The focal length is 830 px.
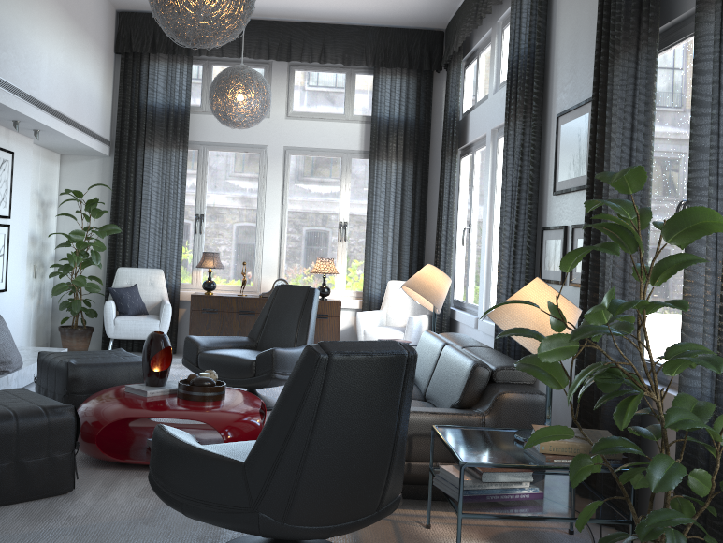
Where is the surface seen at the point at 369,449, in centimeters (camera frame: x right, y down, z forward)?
(2, 54, 256)

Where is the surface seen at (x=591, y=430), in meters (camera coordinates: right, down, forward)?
(0.83, 0.57, 3.07)

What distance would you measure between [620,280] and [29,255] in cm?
548

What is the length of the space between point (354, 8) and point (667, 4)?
4.49 metres

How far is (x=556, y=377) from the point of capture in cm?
239

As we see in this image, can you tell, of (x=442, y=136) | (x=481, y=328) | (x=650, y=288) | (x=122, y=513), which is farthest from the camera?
(x=442, y=136)

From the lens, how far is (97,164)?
26.2ft

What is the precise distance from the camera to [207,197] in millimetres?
8114

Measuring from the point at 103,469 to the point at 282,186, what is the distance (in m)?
4.64

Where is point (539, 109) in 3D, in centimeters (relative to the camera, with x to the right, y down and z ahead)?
(107, -98, 503)

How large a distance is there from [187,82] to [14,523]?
5568 mm

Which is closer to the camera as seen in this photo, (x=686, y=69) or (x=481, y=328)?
(x=686, y=69)

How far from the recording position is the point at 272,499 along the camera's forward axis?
248cm

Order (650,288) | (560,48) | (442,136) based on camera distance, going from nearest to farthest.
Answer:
(650,288) → (560,48) → (442,136)

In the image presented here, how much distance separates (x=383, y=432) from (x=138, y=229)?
587cm

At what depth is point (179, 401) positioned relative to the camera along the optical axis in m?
4.08

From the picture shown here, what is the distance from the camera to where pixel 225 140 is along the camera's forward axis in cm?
809

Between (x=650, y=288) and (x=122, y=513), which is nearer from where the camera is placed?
(x=122, y=513)

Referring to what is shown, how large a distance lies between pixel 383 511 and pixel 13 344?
151 inches

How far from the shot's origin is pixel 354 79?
26.8 ft

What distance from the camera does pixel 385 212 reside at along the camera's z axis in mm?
8085

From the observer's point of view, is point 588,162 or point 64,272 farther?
point 64,272

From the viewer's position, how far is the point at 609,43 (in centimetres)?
382
